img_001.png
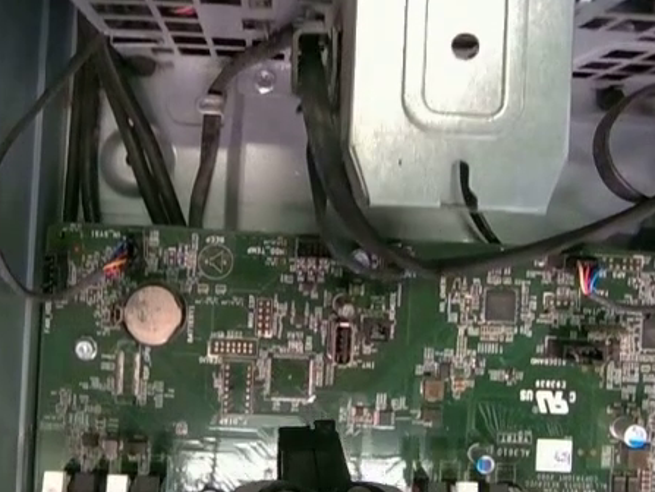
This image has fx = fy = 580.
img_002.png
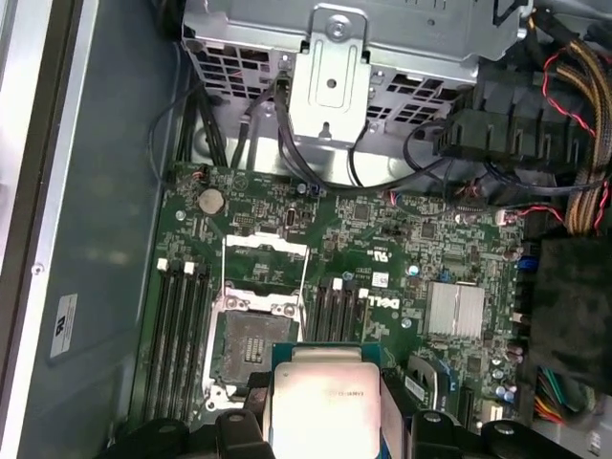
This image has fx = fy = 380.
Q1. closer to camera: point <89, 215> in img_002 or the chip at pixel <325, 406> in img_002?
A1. chip at pixel <325, 406> in img_002

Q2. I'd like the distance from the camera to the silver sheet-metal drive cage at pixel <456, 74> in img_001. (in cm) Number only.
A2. 12.7

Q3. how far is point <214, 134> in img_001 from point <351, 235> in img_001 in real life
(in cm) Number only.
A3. 8.9

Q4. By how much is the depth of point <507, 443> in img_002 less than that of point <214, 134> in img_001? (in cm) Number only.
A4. 11.7

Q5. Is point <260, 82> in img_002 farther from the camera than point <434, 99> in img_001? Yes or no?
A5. yes

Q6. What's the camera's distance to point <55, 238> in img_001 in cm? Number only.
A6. 19.6

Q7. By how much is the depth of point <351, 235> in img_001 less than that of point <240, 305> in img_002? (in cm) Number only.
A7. 14.8

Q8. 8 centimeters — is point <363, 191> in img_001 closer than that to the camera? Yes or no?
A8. no

